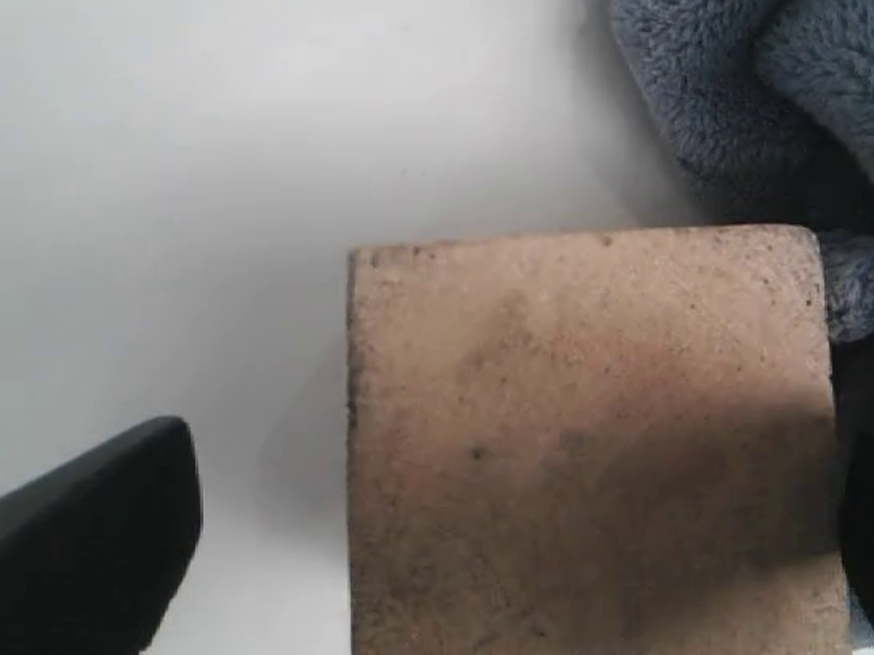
**Question:** Would a move to the left bring the gripper in line with the towel @ (833, 92)? Return JSON.
**Answer:** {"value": false}

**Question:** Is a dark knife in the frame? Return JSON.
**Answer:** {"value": false}

**Question:** Give a pixel on a wooden cube, and its distance along the optical axis in centimetres. Return JSON.
**Answer:** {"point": [594, 457], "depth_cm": 12.3}

